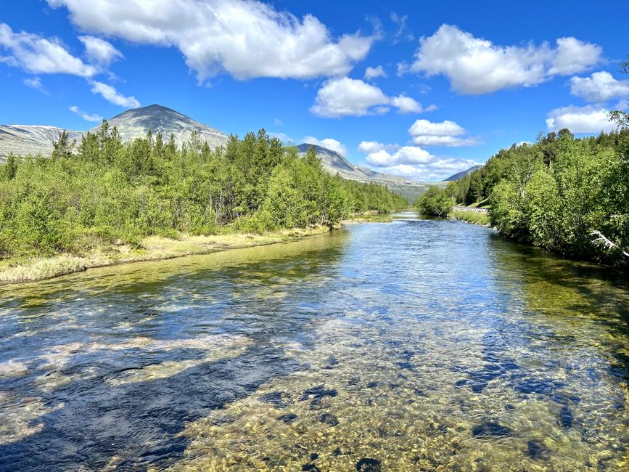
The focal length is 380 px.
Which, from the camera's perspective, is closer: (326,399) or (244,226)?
(326,399)

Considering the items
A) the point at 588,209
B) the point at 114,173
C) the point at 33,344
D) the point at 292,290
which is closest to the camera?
the point at 33,344

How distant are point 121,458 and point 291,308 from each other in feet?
50.7

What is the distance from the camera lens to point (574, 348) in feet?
56.7

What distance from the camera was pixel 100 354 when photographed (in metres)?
17.1

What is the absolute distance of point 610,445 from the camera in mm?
10273

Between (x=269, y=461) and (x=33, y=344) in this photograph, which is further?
(x=33, y=344)

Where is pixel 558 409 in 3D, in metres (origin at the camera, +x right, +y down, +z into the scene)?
(7.95, 5.64, 12.23)

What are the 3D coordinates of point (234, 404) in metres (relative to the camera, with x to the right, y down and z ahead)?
(-2.72, 5.72, 12.77)

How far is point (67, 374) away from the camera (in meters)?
15.1

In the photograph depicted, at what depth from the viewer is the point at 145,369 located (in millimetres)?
15625

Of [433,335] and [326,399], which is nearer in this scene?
[326,399]

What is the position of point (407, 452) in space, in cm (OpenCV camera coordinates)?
(250, 582, 1009)

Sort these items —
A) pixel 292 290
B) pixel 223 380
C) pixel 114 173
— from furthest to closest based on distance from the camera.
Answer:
pixel 114 173 > pixel 292 290 > pixel 223 380

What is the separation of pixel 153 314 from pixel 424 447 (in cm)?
1887

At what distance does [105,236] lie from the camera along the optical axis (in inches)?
1839

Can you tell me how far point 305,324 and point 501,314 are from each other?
476 inches

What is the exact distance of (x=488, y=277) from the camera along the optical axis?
34781 mm

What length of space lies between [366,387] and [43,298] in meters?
25.5

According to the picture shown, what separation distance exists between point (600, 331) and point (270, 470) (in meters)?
18.9

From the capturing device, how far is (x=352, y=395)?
1325cm

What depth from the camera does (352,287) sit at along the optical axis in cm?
3139

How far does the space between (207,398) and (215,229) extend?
56.9m
